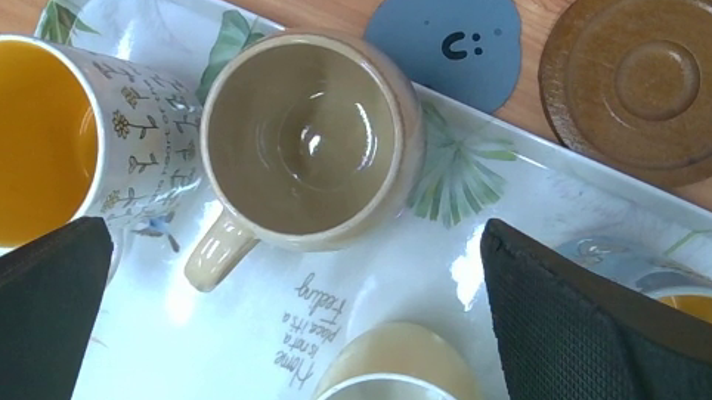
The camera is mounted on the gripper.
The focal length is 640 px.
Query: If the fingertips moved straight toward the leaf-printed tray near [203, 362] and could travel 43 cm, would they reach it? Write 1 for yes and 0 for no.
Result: 1
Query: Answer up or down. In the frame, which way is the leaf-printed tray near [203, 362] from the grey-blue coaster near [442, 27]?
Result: down
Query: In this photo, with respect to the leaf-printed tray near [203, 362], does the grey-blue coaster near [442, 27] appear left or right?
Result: right
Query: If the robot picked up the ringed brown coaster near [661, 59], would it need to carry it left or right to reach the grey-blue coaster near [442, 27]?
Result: left
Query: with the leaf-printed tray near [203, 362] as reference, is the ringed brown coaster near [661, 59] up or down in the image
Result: up
